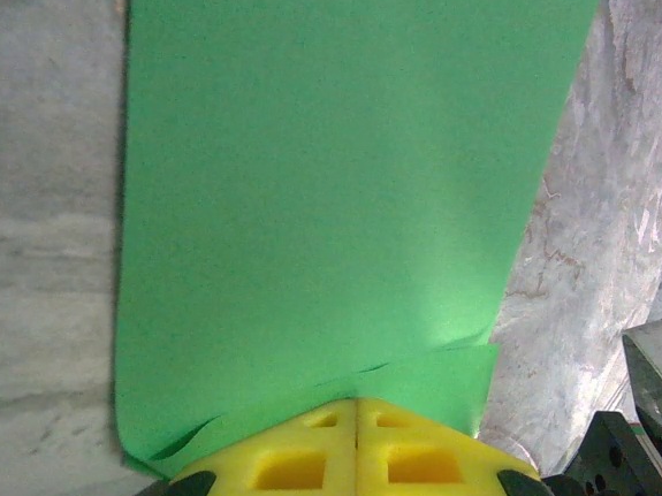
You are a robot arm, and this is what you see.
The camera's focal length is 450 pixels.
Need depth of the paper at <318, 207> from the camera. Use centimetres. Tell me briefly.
The estimated depth of the paper at <318, 207> from the camera is 6.9cm.

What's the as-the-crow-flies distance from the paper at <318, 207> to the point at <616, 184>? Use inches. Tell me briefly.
The point at <616, 184> lies at a distance from the paper at <318, 207> of about 7.5in.

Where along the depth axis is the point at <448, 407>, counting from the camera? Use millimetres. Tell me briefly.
The z-distance from the camera to the point at <448, 407> is 118mm.

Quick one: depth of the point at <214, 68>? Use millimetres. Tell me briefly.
From the viewpoint of this photo, the point at <214, 68> is 51mm away.

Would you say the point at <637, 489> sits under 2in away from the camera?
No.

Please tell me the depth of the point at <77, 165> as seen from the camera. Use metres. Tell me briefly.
The point at <77, 165> is at a depth of 0.045m.

